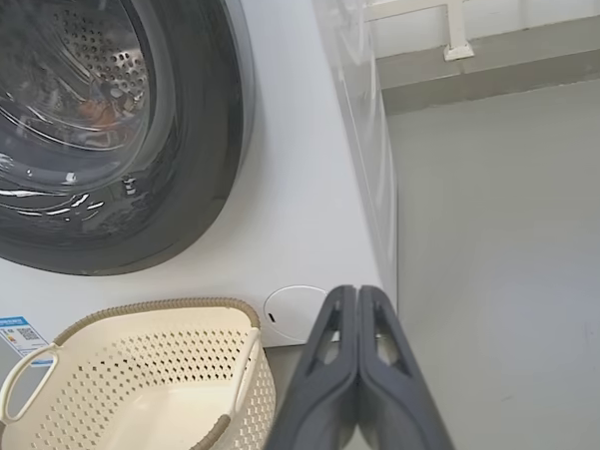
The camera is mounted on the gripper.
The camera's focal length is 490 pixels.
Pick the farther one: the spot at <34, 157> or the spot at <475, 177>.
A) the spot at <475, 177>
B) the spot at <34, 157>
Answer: A) the spot at <475, 177>
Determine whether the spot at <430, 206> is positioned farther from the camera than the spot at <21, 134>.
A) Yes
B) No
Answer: A) Yes
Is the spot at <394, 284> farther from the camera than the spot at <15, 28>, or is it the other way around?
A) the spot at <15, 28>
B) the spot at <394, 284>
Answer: B) the spot at <394, 284>
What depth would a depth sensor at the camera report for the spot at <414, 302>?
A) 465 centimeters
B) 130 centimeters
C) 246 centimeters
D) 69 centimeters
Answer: D) 69 centimeters
